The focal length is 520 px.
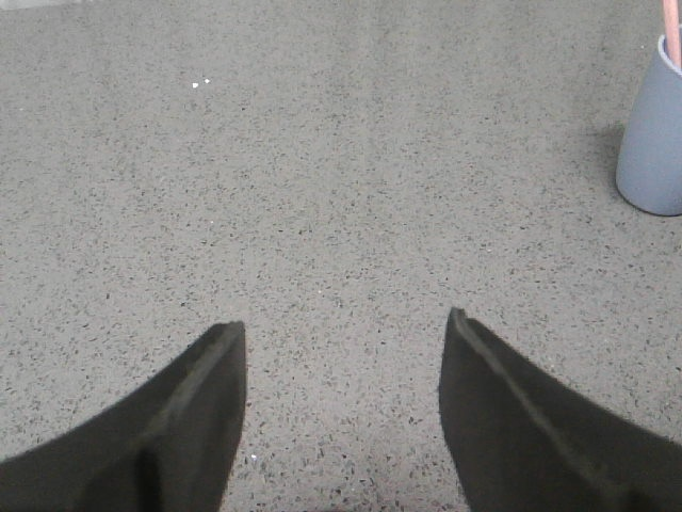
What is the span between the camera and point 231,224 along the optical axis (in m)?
0.364

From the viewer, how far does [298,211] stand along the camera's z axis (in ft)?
1.214

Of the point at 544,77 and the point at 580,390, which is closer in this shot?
the point at 580,390

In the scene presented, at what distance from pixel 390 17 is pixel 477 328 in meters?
0.493

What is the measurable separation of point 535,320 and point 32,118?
0.426 meters

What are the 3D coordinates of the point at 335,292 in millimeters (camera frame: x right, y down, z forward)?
(-4, 38, 326)

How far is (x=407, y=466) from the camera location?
0.260 metres

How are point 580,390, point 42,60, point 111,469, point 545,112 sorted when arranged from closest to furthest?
1. point 111,469
2. point 580,390
3. point 545,112
4. point 42,60

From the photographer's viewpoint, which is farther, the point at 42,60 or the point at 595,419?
the point at 42,60

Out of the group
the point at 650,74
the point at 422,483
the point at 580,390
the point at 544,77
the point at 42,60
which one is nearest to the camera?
the point at 422,483

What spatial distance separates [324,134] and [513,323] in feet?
0.687

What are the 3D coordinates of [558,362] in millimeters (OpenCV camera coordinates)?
(121, 72, 293)

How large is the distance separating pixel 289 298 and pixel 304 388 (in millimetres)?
60

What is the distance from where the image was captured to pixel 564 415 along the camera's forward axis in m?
0.076

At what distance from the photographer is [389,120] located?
0.433m

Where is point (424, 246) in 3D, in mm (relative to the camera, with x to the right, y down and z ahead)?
(55, 10, 347)

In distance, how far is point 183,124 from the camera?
436 millimetres

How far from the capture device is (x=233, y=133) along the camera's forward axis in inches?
16.83

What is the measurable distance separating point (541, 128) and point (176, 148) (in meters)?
0.292

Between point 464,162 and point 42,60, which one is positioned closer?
point 464,162

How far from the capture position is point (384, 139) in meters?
0.418

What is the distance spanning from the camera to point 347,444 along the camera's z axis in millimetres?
268

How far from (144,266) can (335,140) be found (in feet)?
0.571
